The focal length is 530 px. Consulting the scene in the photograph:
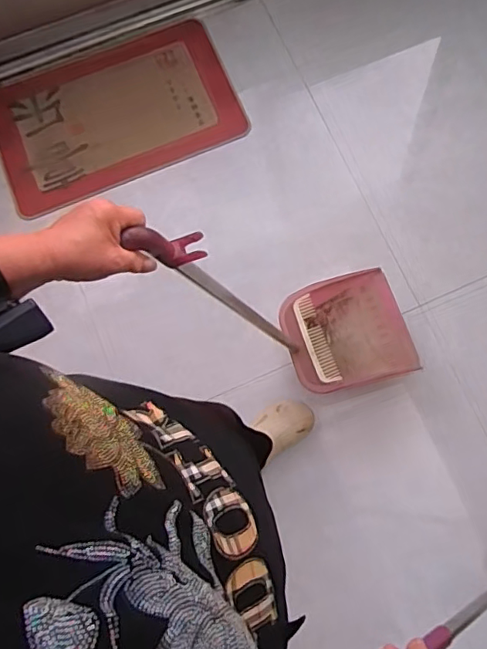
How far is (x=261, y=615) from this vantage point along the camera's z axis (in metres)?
0.36

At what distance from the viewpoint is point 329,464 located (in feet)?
4.33

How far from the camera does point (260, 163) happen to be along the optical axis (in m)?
1.51

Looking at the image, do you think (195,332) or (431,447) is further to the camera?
(195,332)

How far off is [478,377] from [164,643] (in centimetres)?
118.7

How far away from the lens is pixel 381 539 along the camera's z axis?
3.920 feet

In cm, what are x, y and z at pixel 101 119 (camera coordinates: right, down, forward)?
(-39.8, -59.9, 160.3)

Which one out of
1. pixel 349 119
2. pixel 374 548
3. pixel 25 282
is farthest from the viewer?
pixel 349 119

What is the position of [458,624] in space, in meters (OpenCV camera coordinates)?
(0.258, 0.356, 0.594)

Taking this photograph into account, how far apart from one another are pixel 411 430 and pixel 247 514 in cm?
98.9

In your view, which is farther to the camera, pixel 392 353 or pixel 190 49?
pixel 190 49

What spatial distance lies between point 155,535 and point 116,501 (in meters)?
0.03

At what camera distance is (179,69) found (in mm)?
1607

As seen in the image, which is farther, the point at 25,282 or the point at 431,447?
the point at 431,447

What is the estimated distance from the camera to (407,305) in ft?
4.37

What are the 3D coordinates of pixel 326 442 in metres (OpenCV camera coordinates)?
(0.224, 0.307, 1.338)

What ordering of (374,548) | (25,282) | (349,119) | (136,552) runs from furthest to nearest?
1. (349,119)
2. (374,548)
3. (25,282)
4. (136,552)

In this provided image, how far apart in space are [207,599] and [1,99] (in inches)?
69.28

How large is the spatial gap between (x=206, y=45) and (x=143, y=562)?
5.433 feet

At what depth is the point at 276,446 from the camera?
124.8cm

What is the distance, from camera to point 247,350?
1.38m

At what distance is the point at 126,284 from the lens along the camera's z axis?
1.44m

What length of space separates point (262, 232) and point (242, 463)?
78.4 cm
